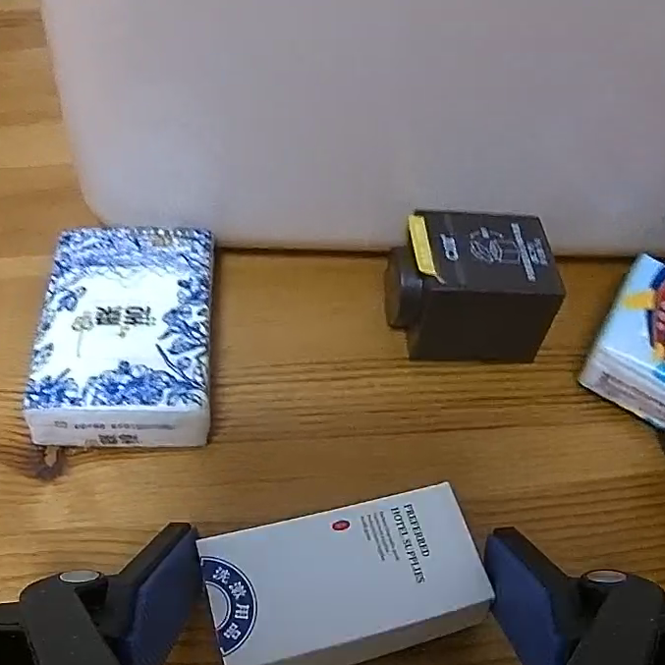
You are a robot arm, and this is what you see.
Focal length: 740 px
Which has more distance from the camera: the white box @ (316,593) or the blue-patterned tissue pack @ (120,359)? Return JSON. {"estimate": "blue-patterned tissue pack"}
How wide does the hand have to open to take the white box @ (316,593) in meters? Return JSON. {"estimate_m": 0.03}
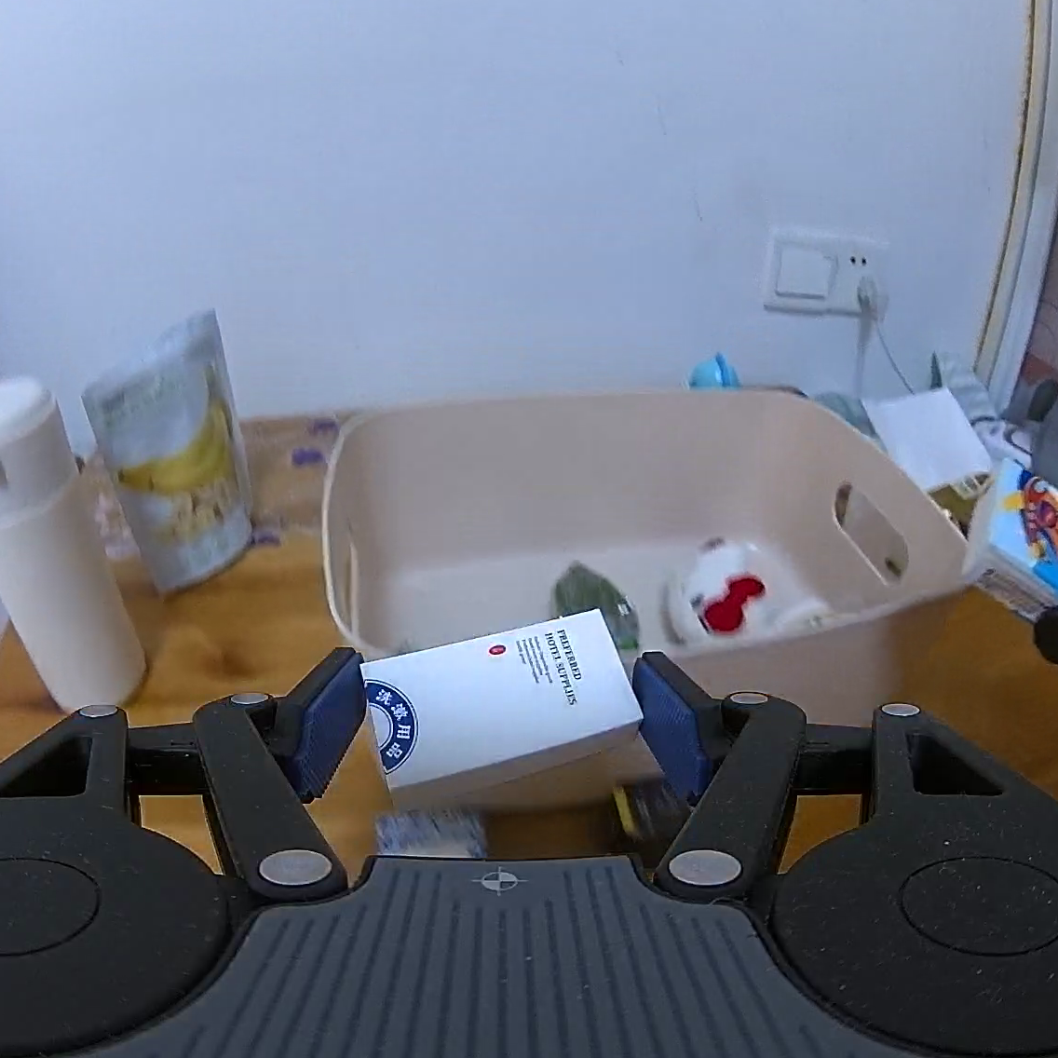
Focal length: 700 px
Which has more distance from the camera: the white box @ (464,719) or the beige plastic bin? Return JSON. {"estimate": "beige plastic bin"}
